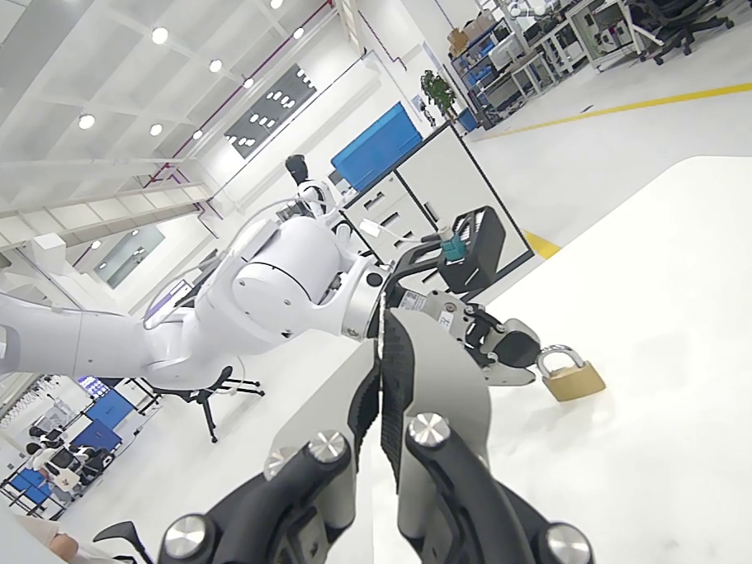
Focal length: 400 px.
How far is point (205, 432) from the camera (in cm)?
385.3
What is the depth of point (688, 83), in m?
2.442
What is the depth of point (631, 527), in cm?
24.6
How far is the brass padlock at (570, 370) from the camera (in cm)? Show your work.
Real size ≈ 4.0 cm
Opposite edges: (547, 388), (583, 361)
Apparent size = √((583 - 547)² + (388 - 361)²) = 45 px
Distance = focal length × real size / apparent size = 400 × 4.0 / 45 = 35.6 cm
